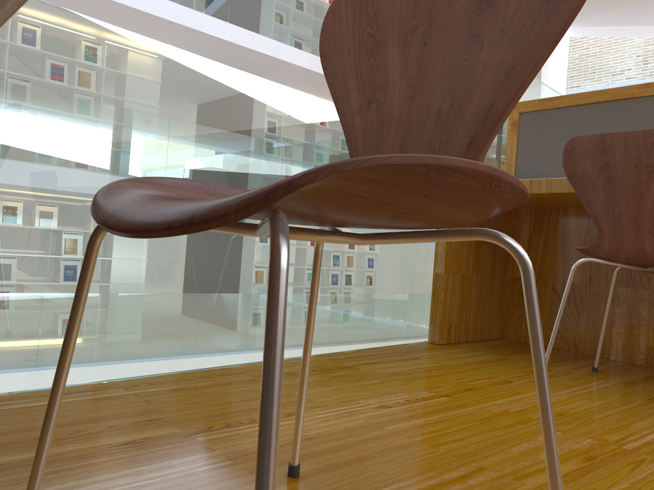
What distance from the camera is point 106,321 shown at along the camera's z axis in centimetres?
123

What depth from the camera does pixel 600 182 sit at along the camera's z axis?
1.49 meters

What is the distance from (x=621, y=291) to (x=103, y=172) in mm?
1794

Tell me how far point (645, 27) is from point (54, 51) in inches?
395

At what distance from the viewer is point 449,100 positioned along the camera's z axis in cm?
62

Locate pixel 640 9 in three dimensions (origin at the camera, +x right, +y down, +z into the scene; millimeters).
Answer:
(4512, -3399, 8157)

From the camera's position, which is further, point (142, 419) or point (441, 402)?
point (441, 402)

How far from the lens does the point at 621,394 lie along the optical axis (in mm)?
1510

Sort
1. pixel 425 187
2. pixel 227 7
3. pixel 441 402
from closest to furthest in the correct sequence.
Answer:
pixel 425 187
pixel 441 402
pixel 227 7

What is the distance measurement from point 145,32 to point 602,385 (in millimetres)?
6729

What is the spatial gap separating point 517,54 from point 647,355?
5.89 ft

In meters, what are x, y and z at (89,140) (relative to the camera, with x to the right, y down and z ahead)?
(-0.49, -0.22, 1.18)

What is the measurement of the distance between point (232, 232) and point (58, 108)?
31.9 inches

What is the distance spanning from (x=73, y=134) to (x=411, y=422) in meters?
0.90

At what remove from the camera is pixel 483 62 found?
592 mm

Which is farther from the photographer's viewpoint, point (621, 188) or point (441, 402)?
point (621, 188)

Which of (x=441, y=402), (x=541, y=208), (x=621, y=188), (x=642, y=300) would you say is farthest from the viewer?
(x=541, y=208)

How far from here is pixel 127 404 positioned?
1.09 metres

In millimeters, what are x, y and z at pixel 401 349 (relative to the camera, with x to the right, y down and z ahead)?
(254, 359, 1935)

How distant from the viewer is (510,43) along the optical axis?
0.57m

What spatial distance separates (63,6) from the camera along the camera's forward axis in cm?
626

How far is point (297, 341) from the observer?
65.0 inches
